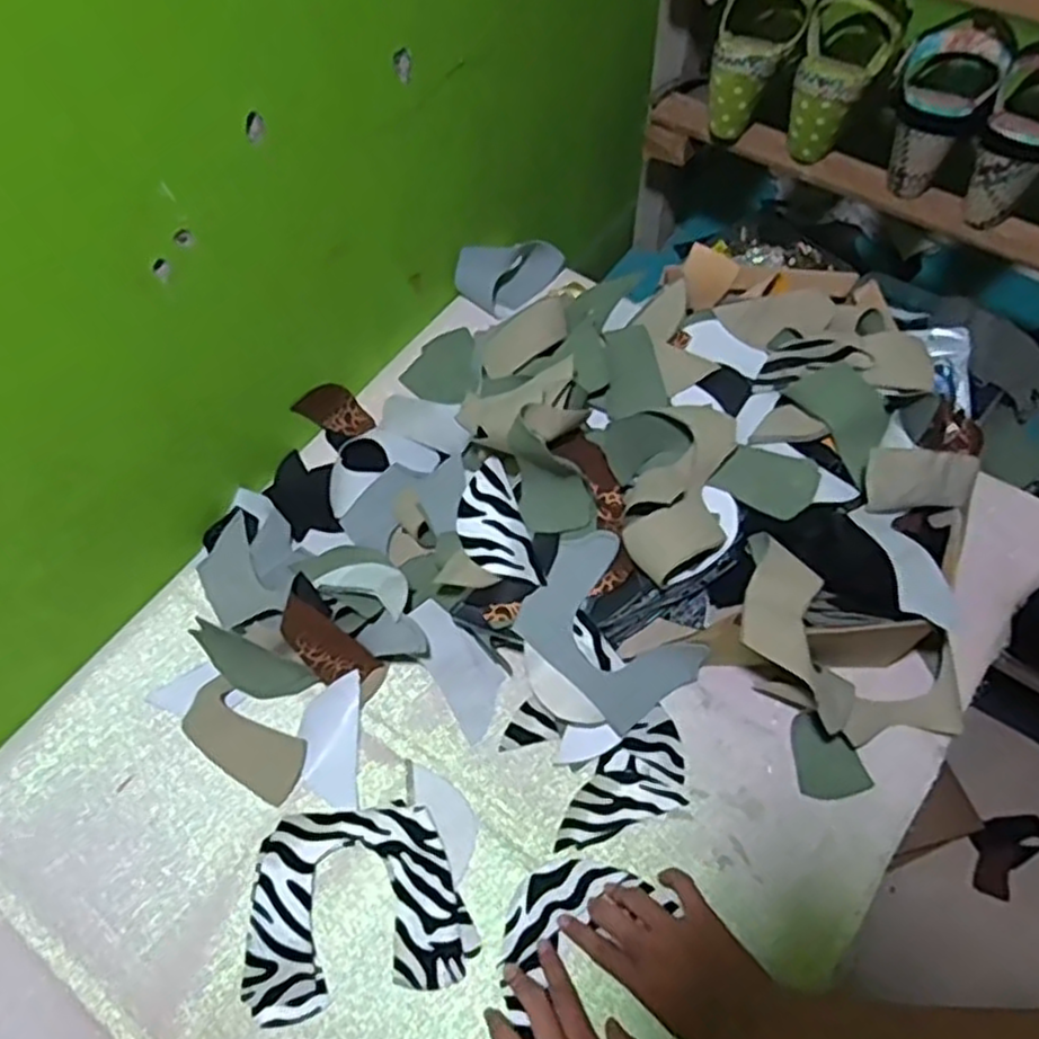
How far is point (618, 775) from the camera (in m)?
0.621
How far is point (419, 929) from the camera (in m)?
0.590
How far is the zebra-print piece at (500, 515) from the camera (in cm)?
64.7
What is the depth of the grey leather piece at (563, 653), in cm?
64.2
